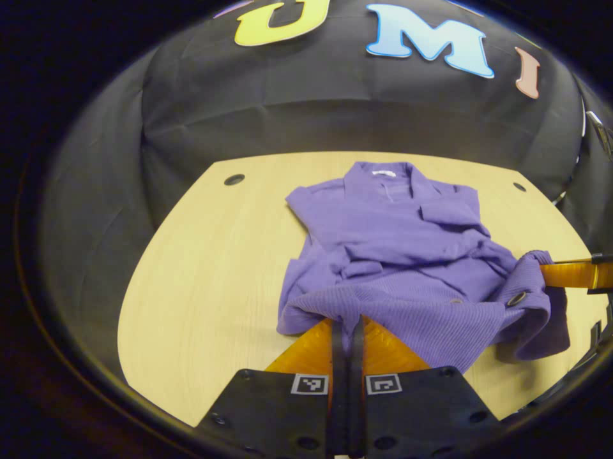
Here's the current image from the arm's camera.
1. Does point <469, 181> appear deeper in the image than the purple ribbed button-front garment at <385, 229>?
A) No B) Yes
B) Yes
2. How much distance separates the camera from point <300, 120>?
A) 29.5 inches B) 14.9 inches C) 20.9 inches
C) 20.9 inches
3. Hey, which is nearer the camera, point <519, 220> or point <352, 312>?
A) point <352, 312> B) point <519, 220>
A) point <352, 312>
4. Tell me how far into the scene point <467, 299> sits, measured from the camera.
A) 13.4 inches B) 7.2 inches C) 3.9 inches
B) 7.2 inches
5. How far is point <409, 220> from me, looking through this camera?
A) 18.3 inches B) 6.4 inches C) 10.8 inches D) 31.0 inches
C) 10.8 inches
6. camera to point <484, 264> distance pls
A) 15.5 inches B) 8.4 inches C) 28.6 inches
B) 8.4 inches
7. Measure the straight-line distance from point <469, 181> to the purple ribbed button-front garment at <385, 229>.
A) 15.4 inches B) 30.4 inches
A) 15.4 inches
